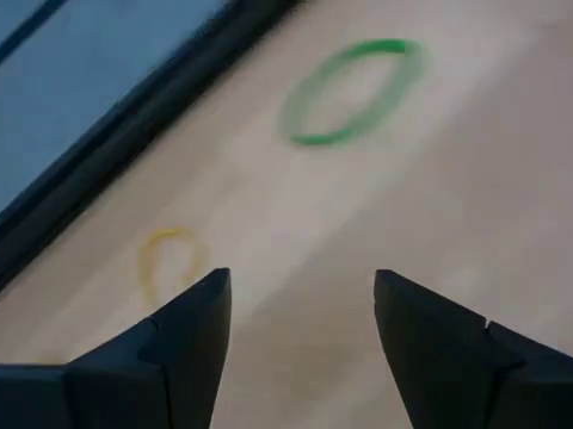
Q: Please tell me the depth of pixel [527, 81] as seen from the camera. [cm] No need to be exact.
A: 19 cm
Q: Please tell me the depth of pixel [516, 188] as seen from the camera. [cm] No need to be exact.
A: 17 cm
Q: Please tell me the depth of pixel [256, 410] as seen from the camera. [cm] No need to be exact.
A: 16 cm
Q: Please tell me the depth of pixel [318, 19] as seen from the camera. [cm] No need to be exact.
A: 20 cm
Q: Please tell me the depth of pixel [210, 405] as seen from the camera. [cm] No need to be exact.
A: 8 cm
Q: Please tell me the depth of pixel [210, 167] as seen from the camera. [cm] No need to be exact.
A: 19 cm
